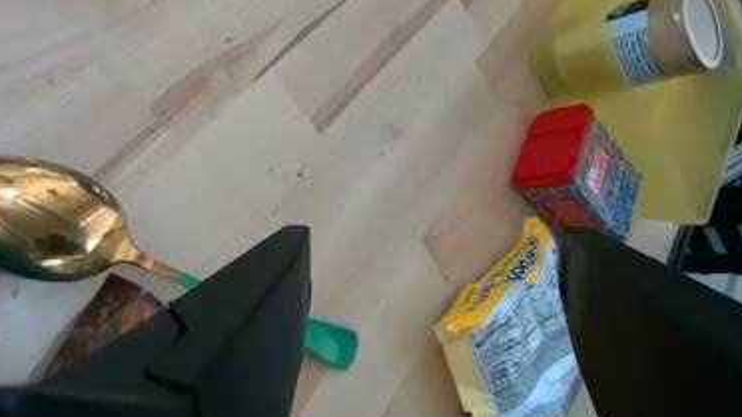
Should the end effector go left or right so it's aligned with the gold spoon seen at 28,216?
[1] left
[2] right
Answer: 1
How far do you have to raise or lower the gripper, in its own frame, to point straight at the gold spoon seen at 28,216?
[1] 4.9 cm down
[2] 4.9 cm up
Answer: 1
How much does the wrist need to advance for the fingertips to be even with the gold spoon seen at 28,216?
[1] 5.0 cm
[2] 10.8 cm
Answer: 2
